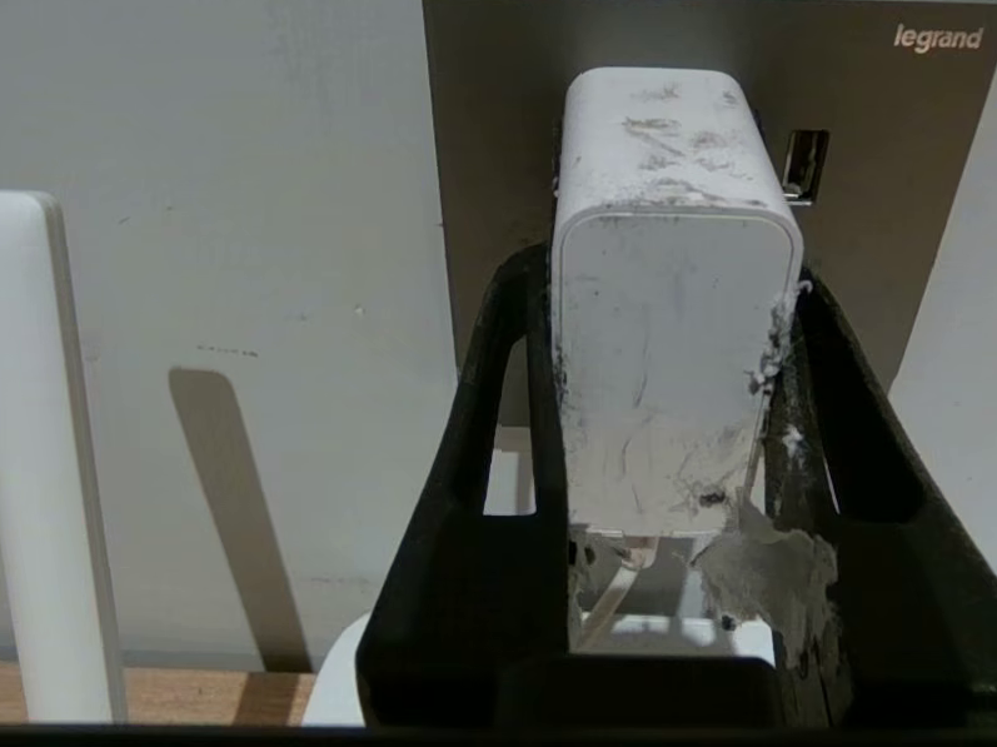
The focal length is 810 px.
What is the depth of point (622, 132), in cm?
10.9
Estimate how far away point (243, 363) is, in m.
0.177
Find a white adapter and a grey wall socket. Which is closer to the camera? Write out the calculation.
White adapter: at (673, 345), depth: about 10.3 cm
Grey wall socket: at (907, 159), depth: about 13.4 cm
Comparison: 10.3 < 13.4
Answer: white adapter
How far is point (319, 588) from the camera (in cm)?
21.9
